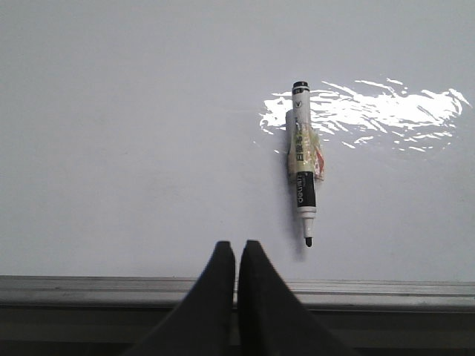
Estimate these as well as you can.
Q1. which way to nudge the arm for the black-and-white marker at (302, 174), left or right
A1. right

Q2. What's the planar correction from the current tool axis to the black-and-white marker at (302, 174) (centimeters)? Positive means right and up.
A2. 5.3, -3.6

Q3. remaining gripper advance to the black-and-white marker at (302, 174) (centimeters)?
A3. 16.4

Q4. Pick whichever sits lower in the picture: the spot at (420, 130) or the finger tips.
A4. the finger tips

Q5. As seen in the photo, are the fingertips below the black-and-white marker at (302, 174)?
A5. yes

